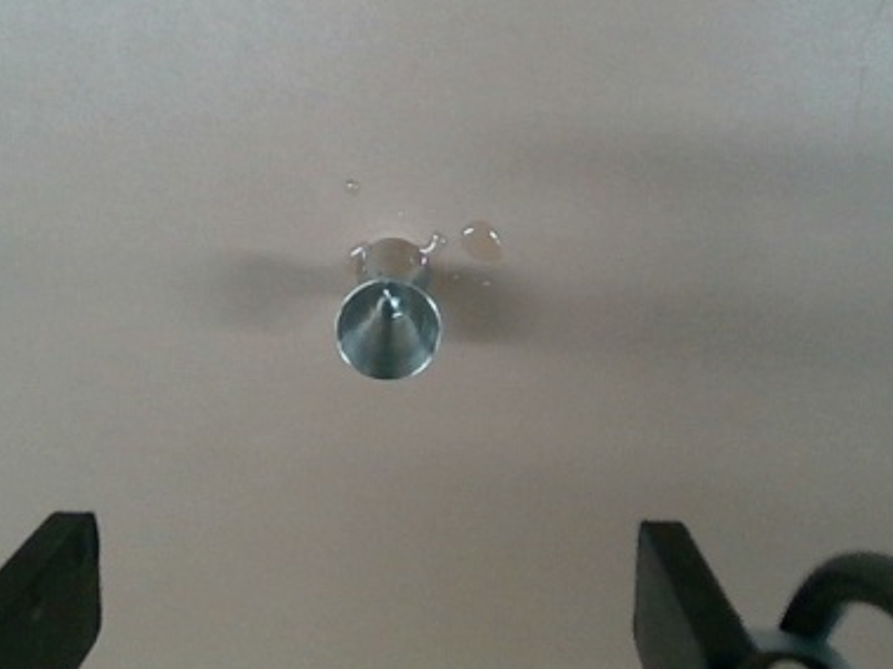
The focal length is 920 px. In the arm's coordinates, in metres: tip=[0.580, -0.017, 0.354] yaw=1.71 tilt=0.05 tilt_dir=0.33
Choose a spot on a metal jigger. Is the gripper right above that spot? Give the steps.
Metal jigger: at (387, 333)
Spot straight below the gripper: (401, 241)
Offset right in the image ≈ -0.006 m
Offset up in the image ≈ -0.025 m
Image right, in the arm's axes = (cos(yaw), sin(yaw)) = (cos(1.71), sin(1.71)) = (-0.139, 0.990)
Image up, in the arm's axes = (-sin(yaw), cos(yaw)) = (-0.990, -0.139)
Move = offset right × image right + offset up × image up = -0.006 × (-0.139, 0.990) + (-0.025) × (-0.990, -0.139) = (0.026, -0.002) m
Goal = tip + move = (0.580, -0.017) + (0.026, -0.002) = (0.606, -0.019) m
Length of the move = √(0.026² + (-0.002)²) = 0.026 m
Lined up (within 0.02 m)? 0.026 ≥ 0.02, so no
